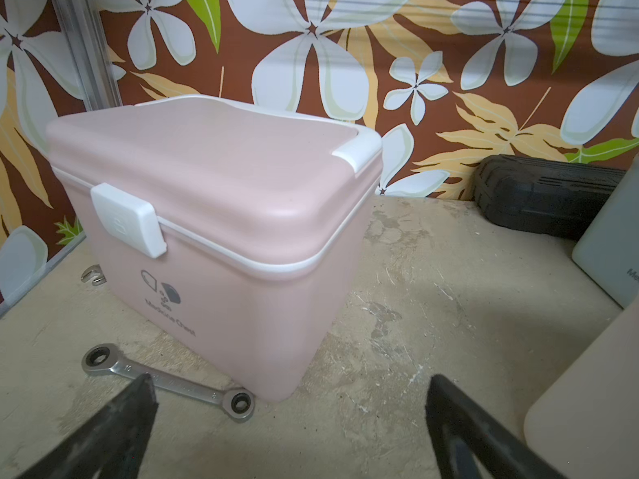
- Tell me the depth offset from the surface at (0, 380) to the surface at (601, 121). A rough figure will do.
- 31 cm
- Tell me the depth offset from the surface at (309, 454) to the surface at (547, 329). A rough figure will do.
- 11 cm
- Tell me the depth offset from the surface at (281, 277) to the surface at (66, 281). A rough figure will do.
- 14 cm
